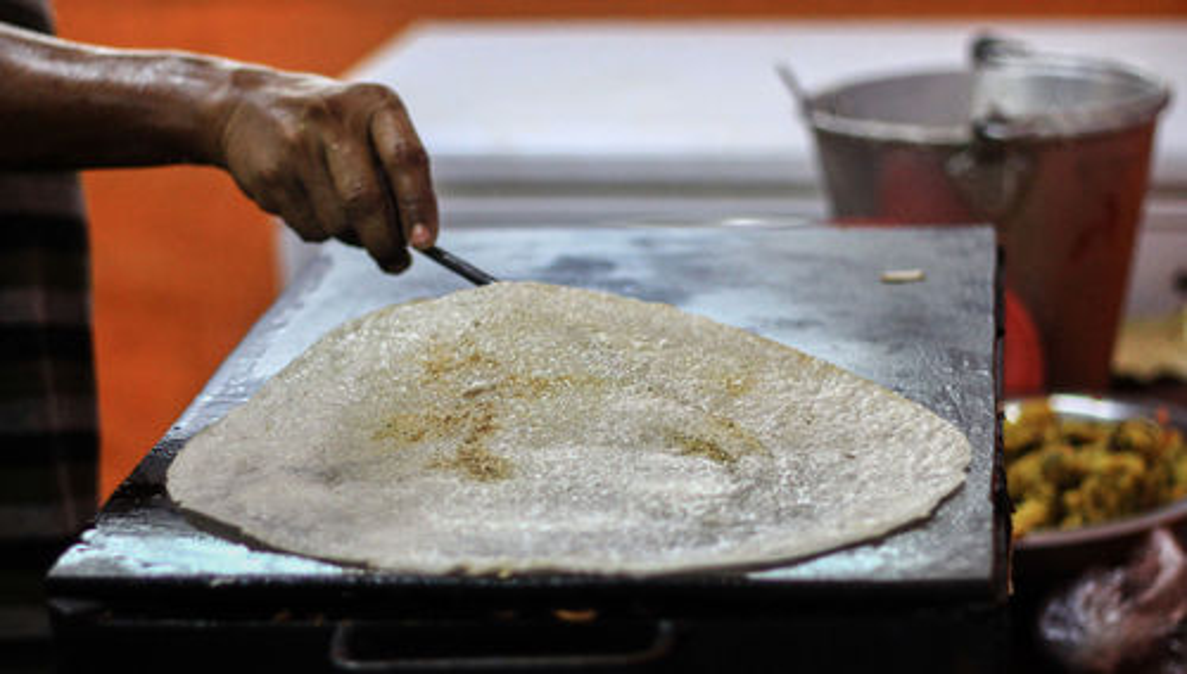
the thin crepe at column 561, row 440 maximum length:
0.38 m
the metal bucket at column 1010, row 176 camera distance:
1.70 m
